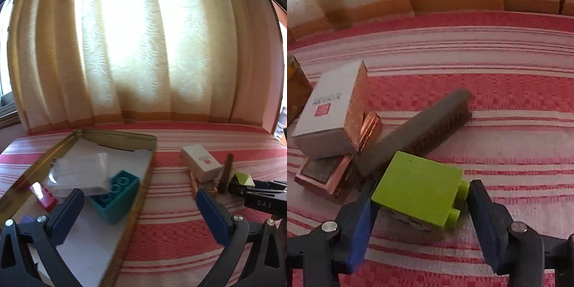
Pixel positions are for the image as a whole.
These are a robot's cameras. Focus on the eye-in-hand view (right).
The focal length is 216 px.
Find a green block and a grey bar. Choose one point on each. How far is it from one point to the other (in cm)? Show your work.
Green block: at (417, 183), depth ≈ 10.4 cm
Grey bar: at (420, 126), depth ≈ 13.3 cm
Gap across the image ≈ 2.8 cm
Depth gap = 13.3 - 10.4 = 2.9 cm
Total distance = √(gap across the image² + depth gap²) = √(2.8² + 2.9²) = 4.0 cm
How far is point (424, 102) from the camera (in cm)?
18.6
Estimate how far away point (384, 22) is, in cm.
33.4
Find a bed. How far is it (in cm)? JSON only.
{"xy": [560, 99], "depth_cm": 16.1}
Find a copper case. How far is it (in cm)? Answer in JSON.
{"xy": [329, 175], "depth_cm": 13.0}
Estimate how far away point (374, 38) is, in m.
0.295
